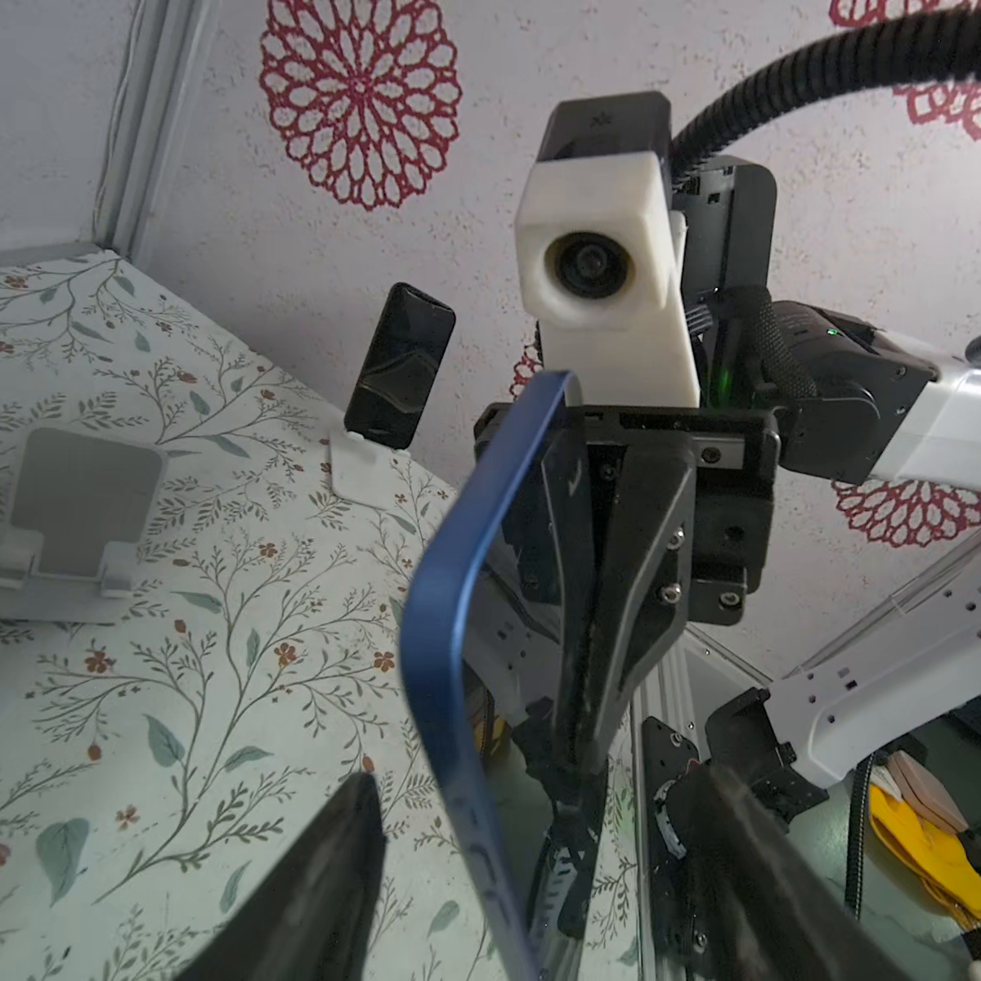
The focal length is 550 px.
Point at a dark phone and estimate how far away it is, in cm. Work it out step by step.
Pixel: (414, 329)
Edges: (374, 440), (426, 294)
Span in pixels = √((426 - 374)² + (440 - 294)²) = 155 px
Actual span ≈ 14.4 cm
Depth = focal length · actual span / span in pixels = 550 · 14.4 / 155 = 51.1 cm
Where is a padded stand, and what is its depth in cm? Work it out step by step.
Pixel: (64, 560)
Edges: (50, 620), (96, 437)
Span in pixels = √((96 - 50)² + (620 - 437)²) = 189 px
Actual span ≈ 10.9 cm
Depth = focal length · actual span / span in pixels = 550 · 10.9 / 189 = 31.7 cm
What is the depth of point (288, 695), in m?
0.38
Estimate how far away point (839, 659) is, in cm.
40.9
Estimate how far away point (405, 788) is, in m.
0.38
